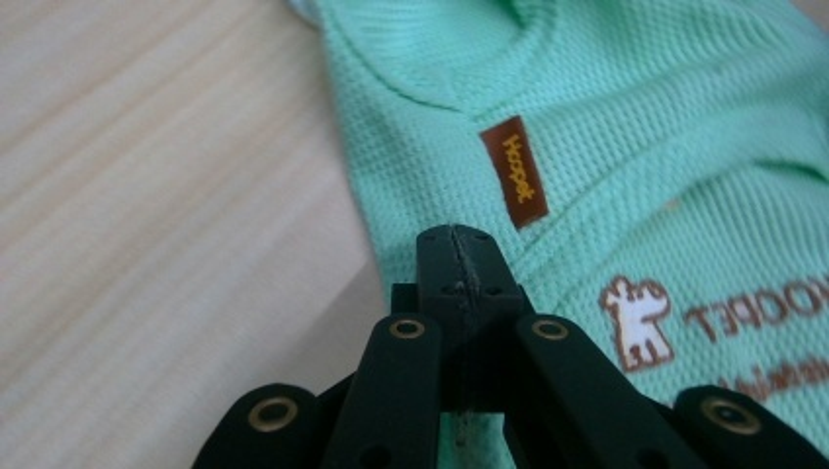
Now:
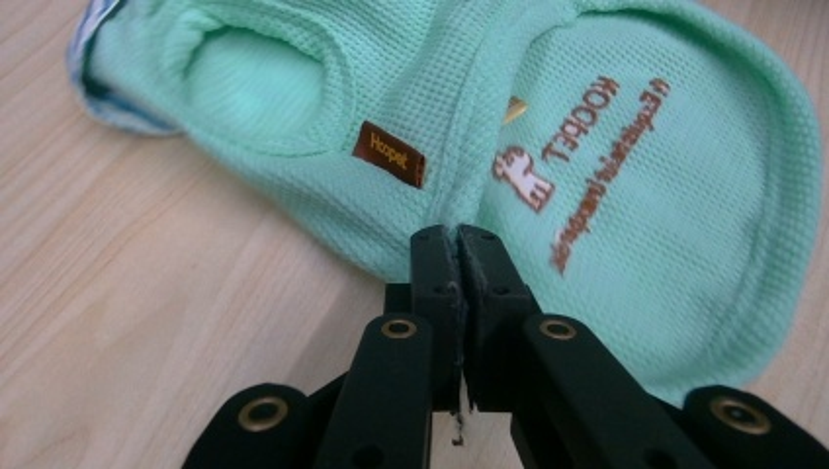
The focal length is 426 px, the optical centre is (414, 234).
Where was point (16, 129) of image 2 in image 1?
[181, 155]
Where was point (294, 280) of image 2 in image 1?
hidden
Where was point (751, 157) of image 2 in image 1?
out of view
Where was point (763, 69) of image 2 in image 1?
out of view
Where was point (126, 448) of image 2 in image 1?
out of view
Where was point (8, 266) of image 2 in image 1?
[172, 343]
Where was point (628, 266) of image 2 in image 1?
out of view
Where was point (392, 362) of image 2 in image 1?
on the gripper
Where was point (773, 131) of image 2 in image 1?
out of view
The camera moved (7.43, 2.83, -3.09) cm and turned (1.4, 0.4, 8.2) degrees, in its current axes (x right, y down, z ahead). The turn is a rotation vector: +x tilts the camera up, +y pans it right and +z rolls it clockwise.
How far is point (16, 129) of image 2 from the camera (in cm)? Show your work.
In image 1: (181, 155)
Lens distortion: small
With the camera's turn undone = (181, 155) rotated by (-1.4, -0.4, -8.2) degrees = (170, 200)
Parallax in x = 170 - 16 = 154 px
Pixels from centre = 170 - 414 = -244 px
Depth = (focal length * move right - pixels from centre * move ahead) / parallax = (426 * 7.43 - (-244) * (-3.09)) / 154 = (3165.18 - 753.96) / 154 = 2411.22 / 154 = 15.7 cm
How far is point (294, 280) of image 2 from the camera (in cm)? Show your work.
In image 1: hidden, so can't triangulate
Depth ~ 13.6 cm
